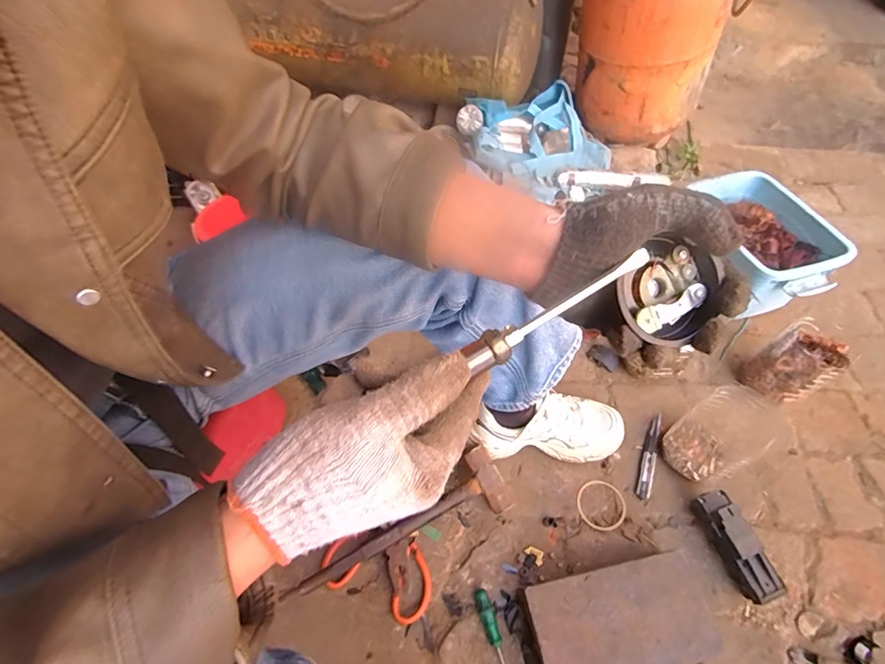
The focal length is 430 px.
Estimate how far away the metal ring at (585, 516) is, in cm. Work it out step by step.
Opposite edges: (601, 480), (601, 532)
Real size parallel to the image plane ≈ 7.9 cm
Size in the image = 532 - 480 = 52 px
Depth = focal length * real size / size in the image = 430 * 7.9 / 52 = 65.3 cm
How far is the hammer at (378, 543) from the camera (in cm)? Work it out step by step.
Opposite edges: (282, 602), (483, 447)
Real size parallel to the image plane ≈ 36.7 cm
Size in the image = sqrt((483 - 282)^2 + (602 - 447)^2) = 254 px
Depth = focal length * real size / size in the image = 430 * 36.7 / 254 = 62.1 cm
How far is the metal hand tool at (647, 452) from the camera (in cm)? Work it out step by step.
Opposite edges: (657, 414), (641, 500)
Real size parallel to the image plane ≈ 14.0 cm
Size in the image = sqrt((657 - 641)^2 + (500 - 414)^2) = 87 px
Depth = focal length * real size / size in the image = 430 * 14.0 / 87 = 69.2 cm
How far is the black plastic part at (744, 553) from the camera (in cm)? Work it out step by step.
Opposite edges: (706, 492), (770, 601)
Real size parallel to the image plane ≈ 17.6 cm
Size in the image = sqrt((770 - 706)^2 + (601 - 492)^2) = 126 px
Depth = focal length * real size / size in the image = 430 * 17.6 / 126 = 60.1 cm
